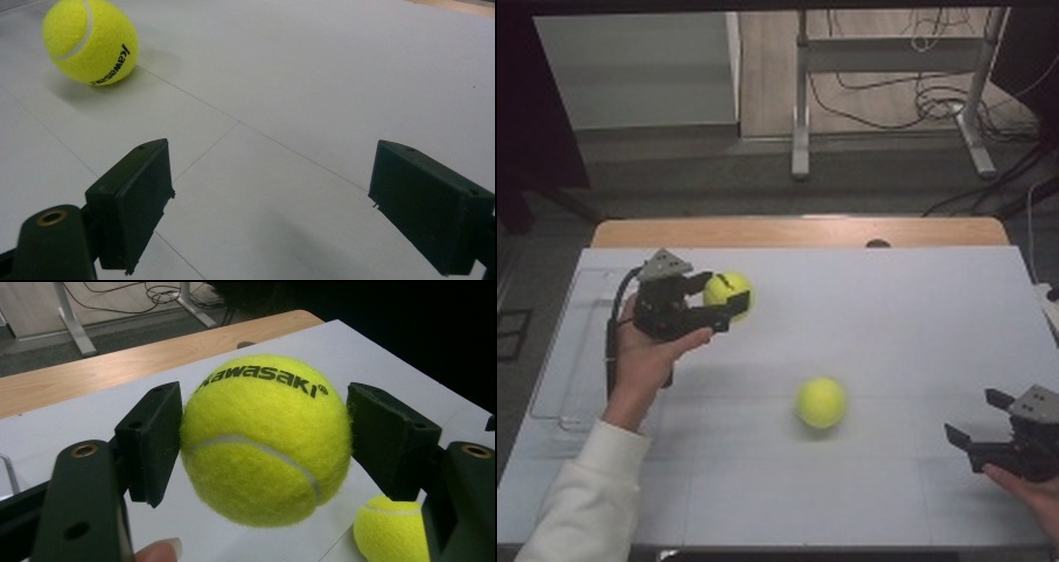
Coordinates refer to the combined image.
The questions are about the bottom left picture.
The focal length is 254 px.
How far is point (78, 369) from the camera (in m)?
0.365
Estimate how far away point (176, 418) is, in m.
0.095
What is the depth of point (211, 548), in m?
0.219
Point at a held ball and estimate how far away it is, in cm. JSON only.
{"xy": [265, 440], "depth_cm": 6.6}
